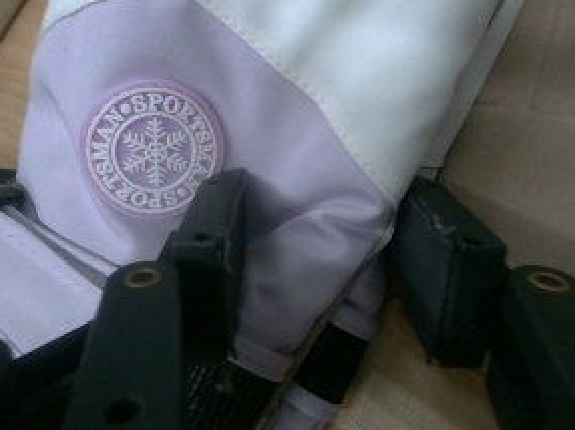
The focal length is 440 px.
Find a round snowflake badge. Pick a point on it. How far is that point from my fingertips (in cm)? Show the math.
Where the fingertips would meet: pixel (309, 213), depth ≈ 11.2 cm
Round snowflake badge: pixel (151, 141), depth ≈ 9.9 cm
Forward = object depth - fingertip depth = 9.9 - 11.2 = -1.3 cm
Right of the fingertips ≈ -3.7 cm
Down from the fingertips ≈ -1.7 cm
Straight-line distance = √(forward² + right² + down²) = √((-1.3)² + (-3.7)² + (-1.7)²) = 4.3 cm
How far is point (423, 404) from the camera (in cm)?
10.0
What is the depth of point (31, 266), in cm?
11.0
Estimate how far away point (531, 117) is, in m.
0.11
